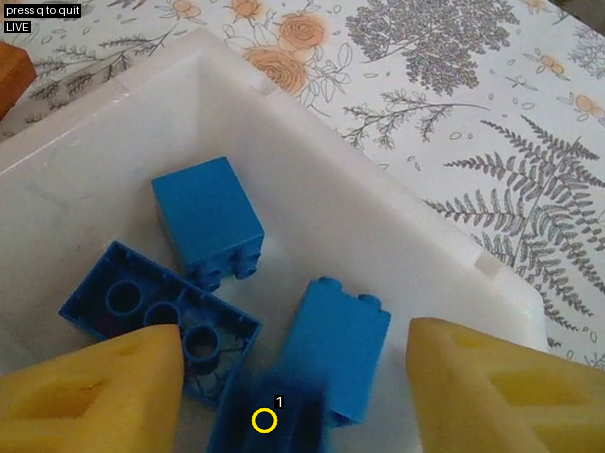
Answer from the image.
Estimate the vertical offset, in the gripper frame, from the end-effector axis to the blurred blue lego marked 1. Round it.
down: 5 centimetres
